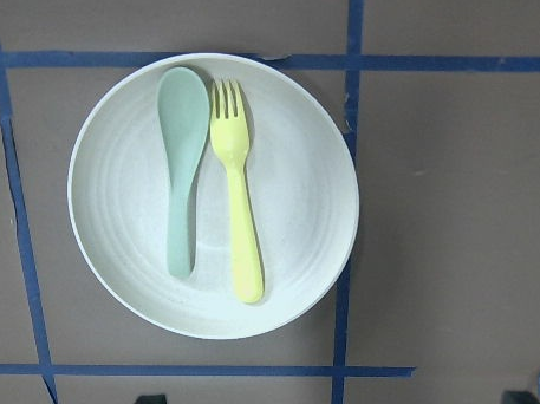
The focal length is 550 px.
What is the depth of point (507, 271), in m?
0.422
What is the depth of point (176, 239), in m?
0.398
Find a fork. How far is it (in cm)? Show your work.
Position in the image: (229, 135)
Endpoints: (224, 82), (246, 302)
Size in the image = √((246 − 224)² + (302 − 82)²) = 221 px
True size ≈ 15.5 cm
Distance = focal length × true size ÷ size in the image = 550 × 15.5 ÷ 221 = 38.6 cm
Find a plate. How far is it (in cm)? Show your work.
Position in the image: (300, 168)
Endpoints: (69, 196), (357, 196)
Size in the image = 357 − 69 = 288 px
True size ≈ 19.3 cm
Distance = focal length × true size ÷ size in the image = 550 × 19.3 ÷ 288 = 36.9 cm
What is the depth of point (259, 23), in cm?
36.0
